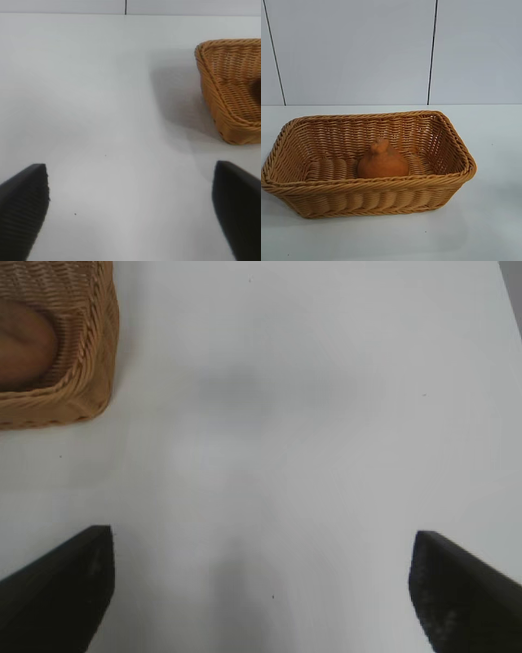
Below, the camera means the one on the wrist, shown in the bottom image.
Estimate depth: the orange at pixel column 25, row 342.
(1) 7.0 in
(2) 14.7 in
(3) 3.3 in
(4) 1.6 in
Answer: (2) 14.7 in
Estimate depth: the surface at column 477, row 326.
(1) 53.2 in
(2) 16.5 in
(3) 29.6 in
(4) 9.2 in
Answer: (2) 16.5 in
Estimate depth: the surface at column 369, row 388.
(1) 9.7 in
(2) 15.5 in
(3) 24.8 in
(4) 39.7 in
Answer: (2) 15.5 in
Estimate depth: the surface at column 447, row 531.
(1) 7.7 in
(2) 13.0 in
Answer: (2) 13.0 in
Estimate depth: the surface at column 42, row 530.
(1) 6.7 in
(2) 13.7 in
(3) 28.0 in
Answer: (2) 13.7 in
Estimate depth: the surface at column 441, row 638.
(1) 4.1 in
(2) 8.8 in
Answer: (1) 4.1 in
